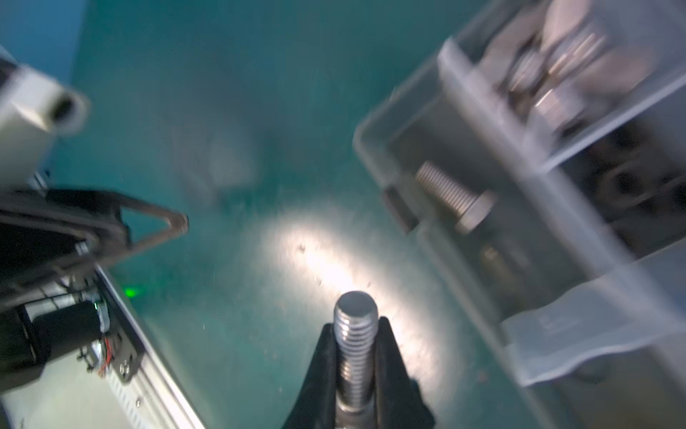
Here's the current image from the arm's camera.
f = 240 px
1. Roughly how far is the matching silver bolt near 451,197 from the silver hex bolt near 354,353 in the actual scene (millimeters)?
122mm
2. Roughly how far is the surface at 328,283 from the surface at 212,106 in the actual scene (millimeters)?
218mm
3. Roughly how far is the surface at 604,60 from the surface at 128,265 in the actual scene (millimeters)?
514mm
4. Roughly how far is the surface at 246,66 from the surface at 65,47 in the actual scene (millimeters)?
359mm
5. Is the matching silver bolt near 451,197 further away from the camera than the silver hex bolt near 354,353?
yes
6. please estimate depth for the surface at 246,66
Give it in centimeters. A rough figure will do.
24cm
